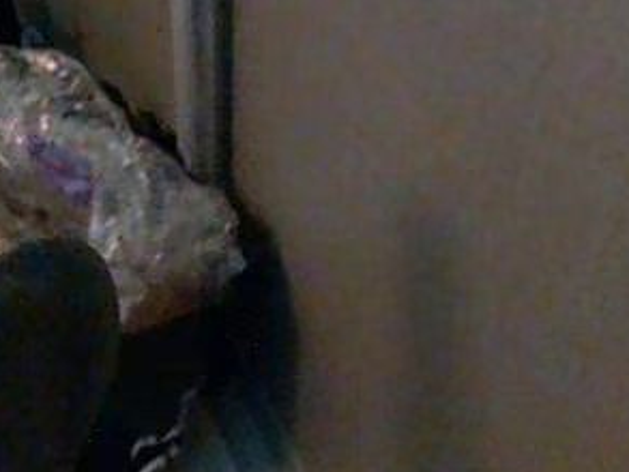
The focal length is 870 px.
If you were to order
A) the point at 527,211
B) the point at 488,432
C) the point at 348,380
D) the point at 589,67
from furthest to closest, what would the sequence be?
the point at 348,380
the point at 488,432
the point at 527,211
the point at 589,67

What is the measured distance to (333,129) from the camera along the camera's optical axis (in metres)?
0.544

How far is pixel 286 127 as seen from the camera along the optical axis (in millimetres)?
623

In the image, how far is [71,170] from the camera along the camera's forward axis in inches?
26.42

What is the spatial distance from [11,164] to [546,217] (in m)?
0.465

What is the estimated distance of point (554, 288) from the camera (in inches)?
14.54

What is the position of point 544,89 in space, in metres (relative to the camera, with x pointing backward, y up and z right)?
(-0.337, 0.058, 0.090)

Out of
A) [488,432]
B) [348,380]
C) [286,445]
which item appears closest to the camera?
[488,432]

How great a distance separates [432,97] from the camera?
41.7 centimetres

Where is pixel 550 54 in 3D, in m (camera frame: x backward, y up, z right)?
(-0.327, 0.069, 0.090)

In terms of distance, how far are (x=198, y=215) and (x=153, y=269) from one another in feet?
0.175

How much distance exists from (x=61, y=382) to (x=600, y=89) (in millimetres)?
264

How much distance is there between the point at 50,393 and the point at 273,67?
55.3 cm

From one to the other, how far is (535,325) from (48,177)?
42.6 centimetres

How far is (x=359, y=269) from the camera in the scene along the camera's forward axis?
567mm

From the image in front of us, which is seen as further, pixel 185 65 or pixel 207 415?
pixel 207 415

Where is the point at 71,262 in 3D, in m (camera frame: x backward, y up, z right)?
(-0.095, -0.003, -0.026)

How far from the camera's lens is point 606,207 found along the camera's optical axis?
32.4cm

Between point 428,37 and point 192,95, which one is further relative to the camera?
point 192,95

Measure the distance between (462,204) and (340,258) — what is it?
18.5cm

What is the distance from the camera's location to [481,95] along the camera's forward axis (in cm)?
37.7

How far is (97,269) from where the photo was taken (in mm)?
101

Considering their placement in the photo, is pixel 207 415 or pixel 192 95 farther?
pixel 207 415
